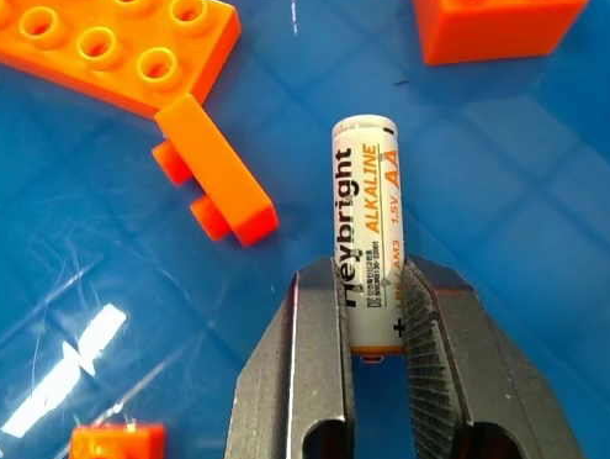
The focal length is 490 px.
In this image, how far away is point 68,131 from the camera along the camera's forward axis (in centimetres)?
11.9

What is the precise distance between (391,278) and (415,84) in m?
0.055

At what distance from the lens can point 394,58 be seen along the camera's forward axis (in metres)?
0.126

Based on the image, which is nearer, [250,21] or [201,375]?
[201,375]

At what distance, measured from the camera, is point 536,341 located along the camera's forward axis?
4.13 inches

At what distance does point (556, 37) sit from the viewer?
120 mm

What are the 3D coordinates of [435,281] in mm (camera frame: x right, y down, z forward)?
(22, 9, 83)

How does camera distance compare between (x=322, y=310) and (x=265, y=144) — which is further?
(x=265, y=144)

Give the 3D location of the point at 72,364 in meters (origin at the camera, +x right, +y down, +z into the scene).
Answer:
(-0.051, 0.030, 0.105)

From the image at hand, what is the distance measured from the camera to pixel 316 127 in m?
0.120

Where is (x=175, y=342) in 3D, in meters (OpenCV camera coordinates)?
(-0.028, 0.025, 0.105)

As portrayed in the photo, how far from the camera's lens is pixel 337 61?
0.411 ft

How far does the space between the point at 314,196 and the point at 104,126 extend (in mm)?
55

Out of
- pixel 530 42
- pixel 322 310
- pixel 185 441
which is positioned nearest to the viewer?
pixel 322 310

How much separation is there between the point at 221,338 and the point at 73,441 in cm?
3.4

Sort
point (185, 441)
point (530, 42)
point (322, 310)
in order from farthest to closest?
point (530, 42) → point (185, 441) → point (322, 310)

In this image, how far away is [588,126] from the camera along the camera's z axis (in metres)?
0.120

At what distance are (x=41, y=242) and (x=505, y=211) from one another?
0.109m

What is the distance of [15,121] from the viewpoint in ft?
0.396

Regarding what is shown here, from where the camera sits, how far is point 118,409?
102mm

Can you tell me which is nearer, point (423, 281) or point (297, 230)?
point (423, 281)

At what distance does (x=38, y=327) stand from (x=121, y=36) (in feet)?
0.233

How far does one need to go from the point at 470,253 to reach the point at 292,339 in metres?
0.057
